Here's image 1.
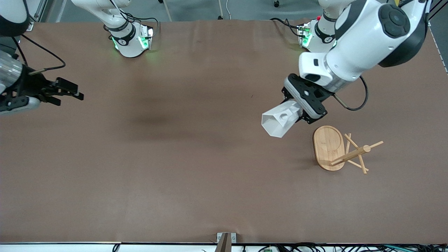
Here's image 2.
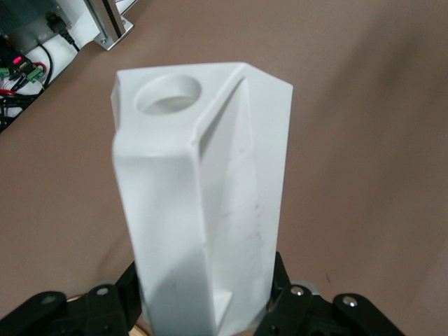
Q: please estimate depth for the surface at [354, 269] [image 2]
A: about 21.7 inches
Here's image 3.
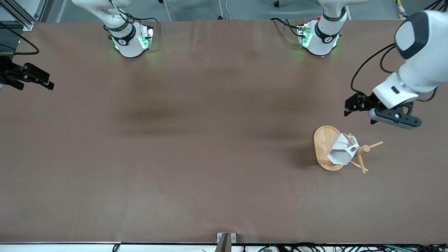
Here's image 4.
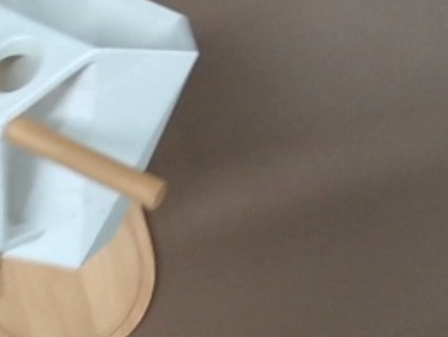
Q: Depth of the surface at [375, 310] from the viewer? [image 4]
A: about 20.7 inches
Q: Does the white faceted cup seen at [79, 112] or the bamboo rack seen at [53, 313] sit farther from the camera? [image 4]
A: the bamboo rack
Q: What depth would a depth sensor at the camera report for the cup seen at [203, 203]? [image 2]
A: about 3.6 inches
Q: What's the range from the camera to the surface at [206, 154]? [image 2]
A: about 3.5 inches
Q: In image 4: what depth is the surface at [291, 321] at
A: about 20.3 inches
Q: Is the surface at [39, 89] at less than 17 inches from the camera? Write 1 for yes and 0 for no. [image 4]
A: 1
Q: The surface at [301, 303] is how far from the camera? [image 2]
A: about 4.1 inches
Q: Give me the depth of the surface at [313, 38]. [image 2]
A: about 24.6 inches
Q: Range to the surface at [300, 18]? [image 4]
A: about 19.8 inches
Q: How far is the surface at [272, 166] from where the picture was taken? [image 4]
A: about 19.9 inches
